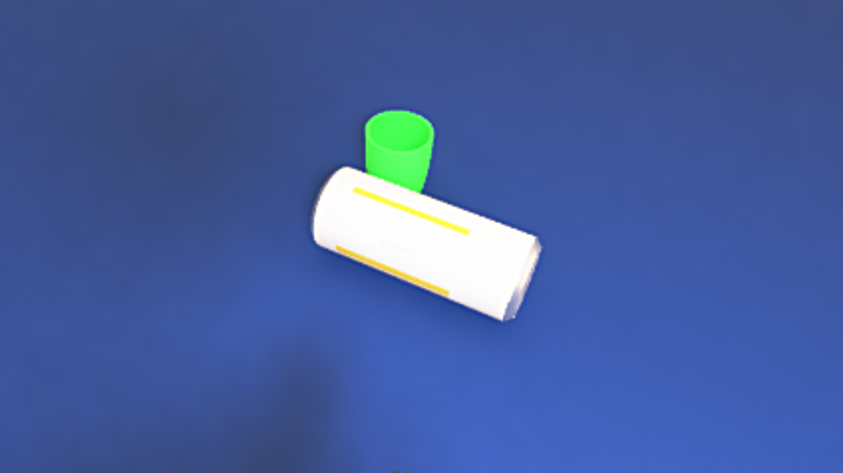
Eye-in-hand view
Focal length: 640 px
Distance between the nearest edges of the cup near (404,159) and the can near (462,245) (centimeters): 1
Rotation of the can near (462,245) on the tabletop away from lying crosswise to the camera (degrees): 24
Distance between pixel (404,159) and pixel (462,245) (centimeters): 8
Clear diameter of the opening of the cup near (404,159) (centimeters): 4
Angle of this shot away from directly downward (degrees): 43
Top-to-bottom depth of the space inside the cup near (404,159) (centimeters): 5
